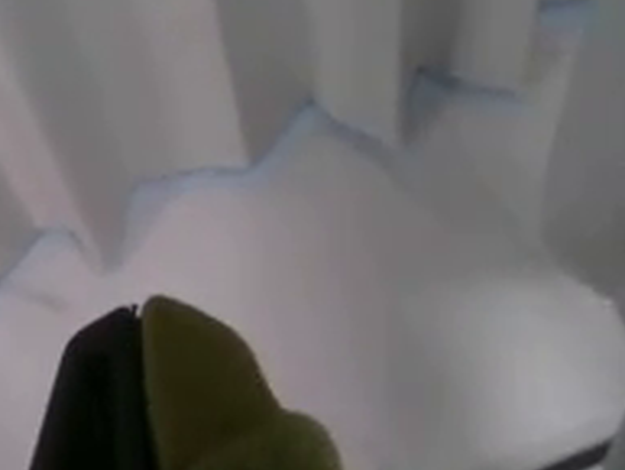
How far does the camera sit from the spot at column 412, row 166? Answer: 1.433 meters
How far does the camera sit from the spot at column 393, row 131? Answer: 1.397 meters
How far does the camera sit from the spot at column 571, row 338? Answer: 1.304 meters
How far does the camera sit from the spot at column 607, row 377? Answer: 1.276 meters
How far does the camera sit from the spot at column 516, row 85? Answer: 1.457 meters
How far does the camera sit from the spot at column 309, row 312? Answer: 1.335 meters
